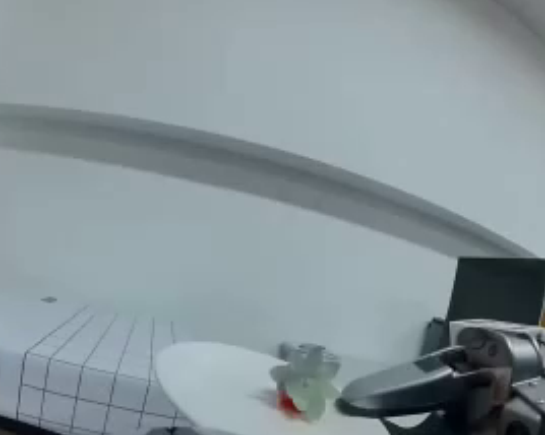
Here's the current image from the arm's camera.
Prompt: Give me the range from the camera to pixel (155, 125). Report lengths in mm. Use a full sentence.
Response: The distance from the camera to pixel (155, 125) is 1099 millimeters.

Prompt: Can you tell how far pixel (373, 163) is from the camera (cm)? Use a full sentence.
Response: Pixel (373, 163) lies at roughly 129.2 centimeters from the camera.

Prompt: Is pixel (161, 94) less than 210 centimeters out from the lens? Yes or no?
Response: yes

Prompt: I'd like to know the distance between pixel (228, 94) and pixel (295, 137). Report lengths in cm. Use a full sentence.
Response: Taking depth into account, pixel (228, 94) and pixel (295, 137) are 29.5 centimeters apart.

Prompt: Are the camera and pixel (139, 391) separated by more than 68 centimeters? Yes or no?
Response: no

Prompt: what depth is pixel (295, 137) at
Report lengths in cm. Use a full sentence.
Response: The depth of pixel (295, 137) is 120.7 centimeters.

